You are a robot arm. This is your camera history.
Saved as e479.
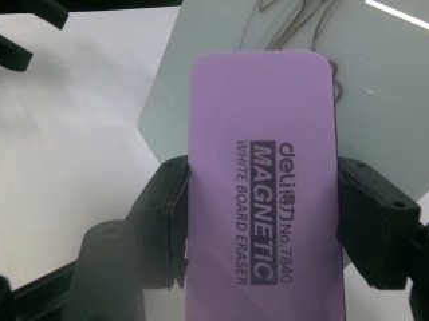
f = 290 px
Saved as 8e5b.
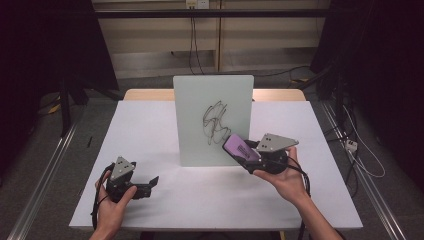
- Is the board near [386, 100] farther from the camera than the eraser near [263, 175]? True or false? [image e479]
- True.
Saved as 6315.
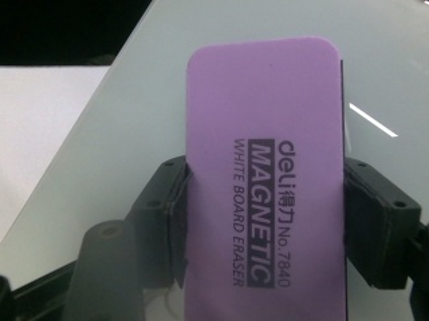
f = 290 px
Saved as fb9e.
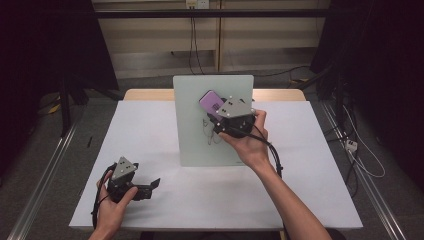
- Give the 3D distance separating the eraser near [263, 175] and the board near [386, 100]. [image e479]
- The real-world distance between the eraser near [263, 175] and the board near [386, 100] is approximately 8.5 centimeters.
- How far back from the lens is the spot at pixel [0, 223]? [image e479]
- The distance between the lens and the spot at pixel [0, 223] is 21.1 centimeters.
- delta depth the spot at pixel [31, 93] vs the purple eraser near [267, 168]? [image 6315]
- With the purple eraser near [267, 168] set to zero depth, the spot at pixel [31, 93] sits at 31.3 centimeters.
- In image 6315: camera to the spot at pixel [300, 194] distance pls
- Seen from the camera, the spot at pixel [300, 194] lies at a depth of 8.2 centimeters.
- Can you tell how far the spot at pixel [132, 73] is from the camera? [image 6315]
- Relative to the camera, the spot at pixel [132, 73] sits at a depth of 16.7 centimeters.
